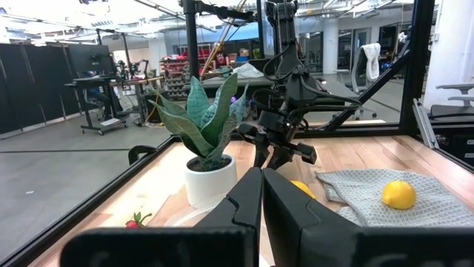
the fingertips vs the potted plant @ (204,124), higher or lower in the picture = lower
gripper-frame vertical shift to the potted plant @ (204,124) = down by 6.3 centimetres
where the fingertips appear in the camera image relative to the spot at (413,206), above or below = above
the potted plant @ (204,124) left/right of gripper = left
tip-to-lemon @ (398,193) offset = right by 22.7 centimetres, then down by 14.6 centimetres, then forward by 20.7 centimetres
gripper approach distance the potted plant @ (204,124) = 28.3 centimetres
